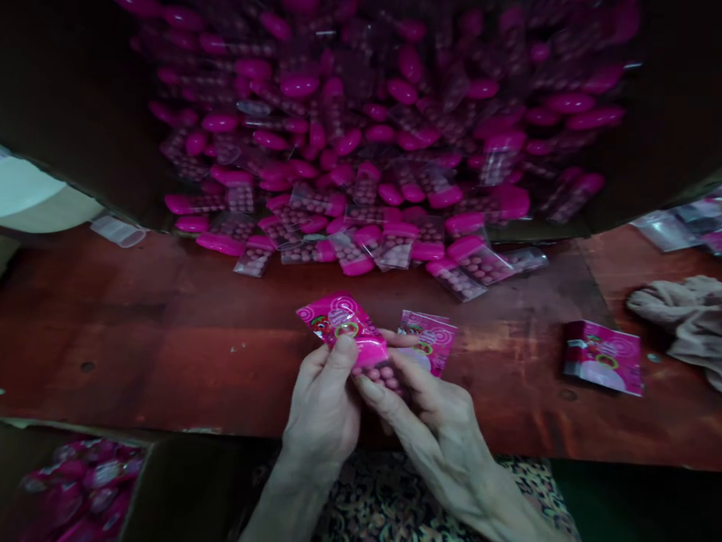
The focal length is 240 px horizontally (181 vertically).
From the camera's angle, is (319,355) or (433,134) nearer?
(319,355)

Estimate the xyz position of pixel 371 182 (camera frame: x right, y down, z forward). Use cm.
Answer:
(1.3, -14.7, 29.8)

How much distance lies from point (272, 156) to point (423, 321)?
0.321 metres

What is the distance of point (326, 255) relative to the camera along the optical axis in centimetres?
28.3

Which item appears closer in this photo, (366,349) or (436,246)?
(366,349)

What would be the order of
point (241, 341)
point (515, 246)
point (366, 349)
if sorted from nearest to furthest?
point (366, 349), point (241, 341), point (515, 246)

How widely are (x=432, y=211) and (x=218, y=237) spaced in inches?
10.93

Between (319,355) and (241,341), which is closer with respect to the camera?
(319,355)

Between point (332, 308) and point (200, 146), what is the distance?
0.296 metres

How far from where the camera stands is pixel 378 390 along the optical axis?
0.175 m

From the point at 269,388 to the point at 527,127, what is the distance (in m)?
0.486

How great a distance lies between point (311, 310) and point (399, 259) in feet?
0.405

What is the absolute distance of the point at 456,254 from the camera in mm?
275

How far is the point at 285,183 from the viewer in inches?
11.50

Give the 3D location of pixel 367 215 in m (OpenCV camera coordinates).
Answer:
(0.008, -0.089, 0.288)

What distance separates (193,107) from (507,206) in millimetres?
381

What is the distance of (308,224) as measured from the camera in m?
0.288

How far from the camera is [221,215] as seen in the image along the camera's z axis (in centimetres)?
30.6

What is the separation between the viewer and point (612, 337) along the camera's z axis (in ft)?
0.838

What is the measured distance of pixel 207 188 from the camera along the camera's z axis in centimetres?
31.0

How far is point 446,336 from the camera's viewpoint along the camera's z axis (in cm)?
26.0

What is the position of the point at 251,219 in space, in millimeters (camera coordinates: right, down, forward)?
(-144, -91, 297)

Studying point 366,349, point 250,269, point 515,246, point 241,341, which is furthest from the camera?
point 515,246
